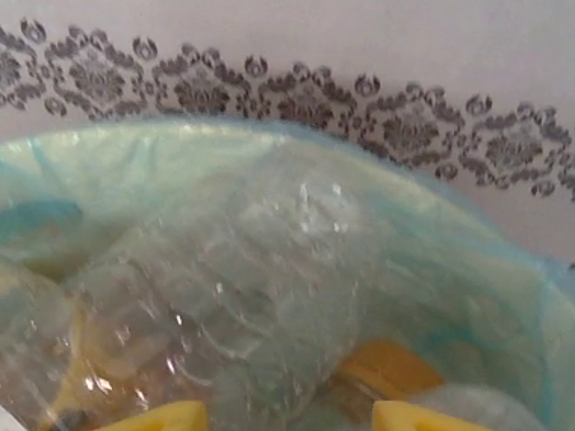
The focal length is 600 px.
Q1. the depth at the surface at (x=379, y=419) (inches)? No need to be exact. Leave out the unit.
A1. 3

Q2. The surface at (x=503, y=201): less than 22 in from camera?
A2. Yes.

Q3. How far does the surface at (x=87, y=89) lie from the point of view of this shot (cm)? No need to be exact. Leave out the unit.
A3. 34

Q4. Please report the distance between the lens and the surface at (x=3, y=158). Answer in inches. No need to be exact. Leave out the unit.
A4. 7

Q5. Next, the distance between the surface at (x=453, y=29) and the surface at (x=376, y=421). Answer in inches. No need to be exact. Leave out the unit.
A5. 9

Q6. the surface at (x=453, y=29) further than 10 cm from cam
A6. Yes.

